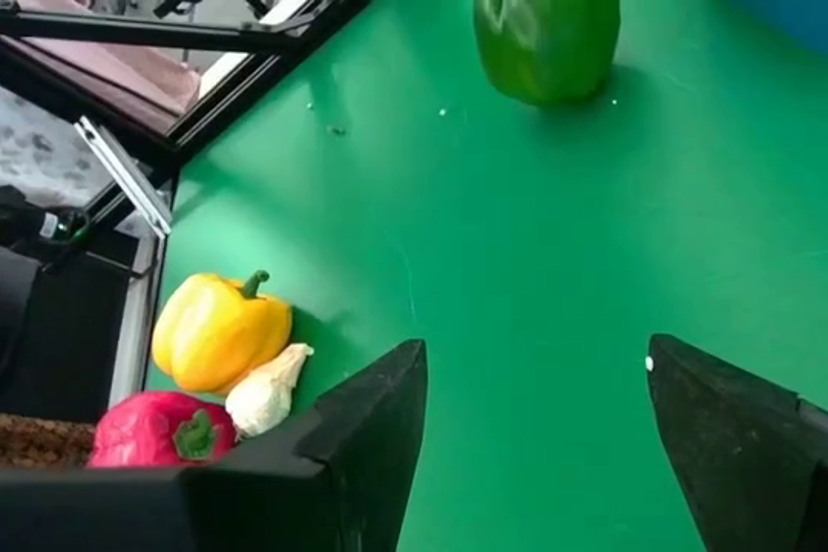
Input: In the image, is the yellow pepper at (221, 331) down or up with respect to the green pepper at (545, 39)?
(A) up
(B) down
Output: B
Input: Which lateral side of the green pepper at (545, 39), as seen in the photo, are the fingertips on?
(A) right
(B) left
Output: B
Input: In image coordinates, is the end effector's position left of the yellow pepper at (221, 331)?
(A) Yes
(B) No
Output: B
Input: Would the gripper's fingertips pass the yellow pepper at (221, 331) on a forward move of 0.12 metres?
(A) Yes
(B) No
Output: B
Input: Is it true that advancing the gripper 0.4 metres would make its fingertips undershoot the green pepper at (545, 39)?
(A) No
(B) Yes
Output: A
